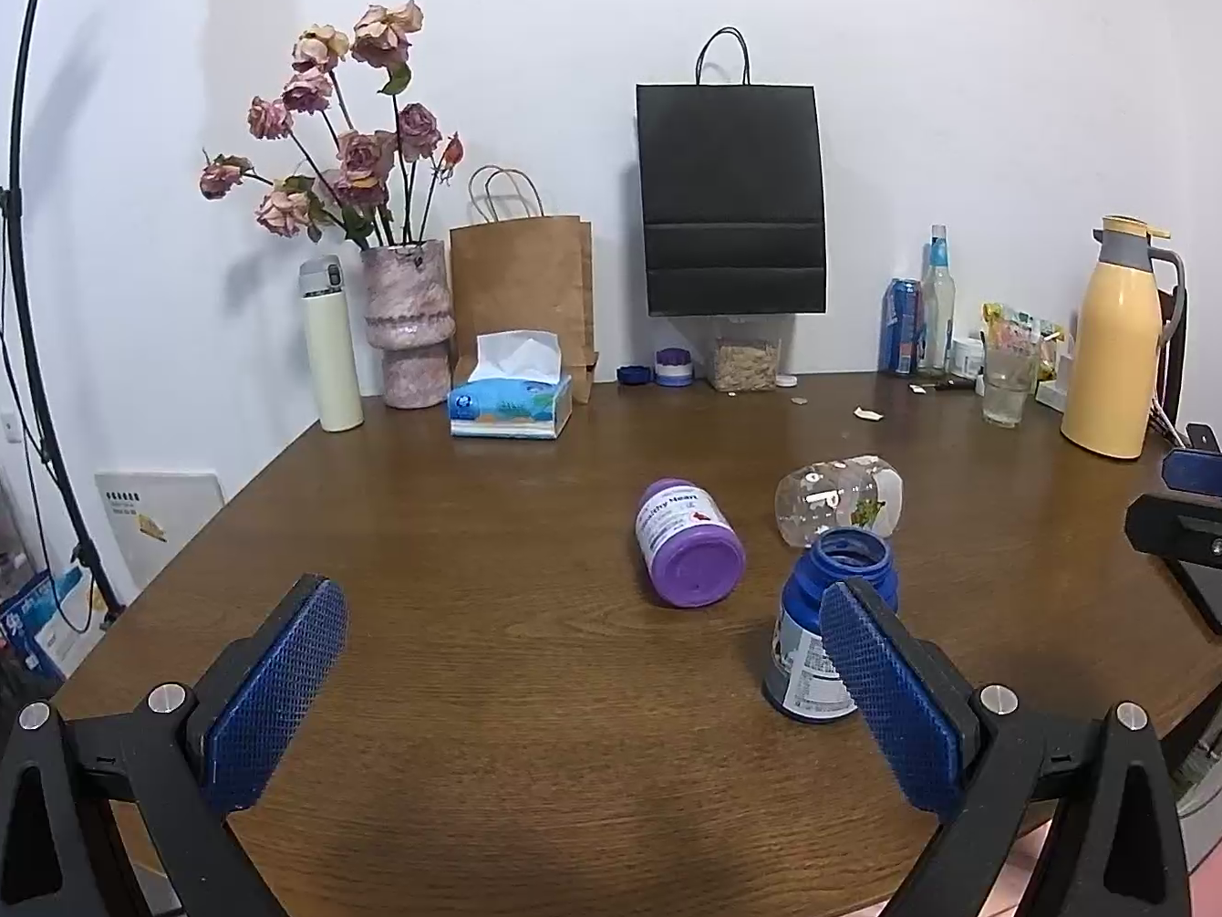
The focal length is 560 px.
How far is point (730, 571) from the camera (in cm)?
35.6
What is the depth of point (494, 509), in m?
0.513
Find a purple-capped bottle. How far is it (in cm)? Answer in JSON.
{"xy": [694, 553], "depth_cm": 34.9}
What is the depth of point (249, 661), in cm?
7.3
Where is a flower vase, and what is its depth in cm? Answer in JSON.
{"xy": [410, 310], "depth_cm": 75.2}
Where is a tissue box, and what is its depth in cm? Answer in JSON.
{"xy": [486, 405], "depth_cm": 66.5}
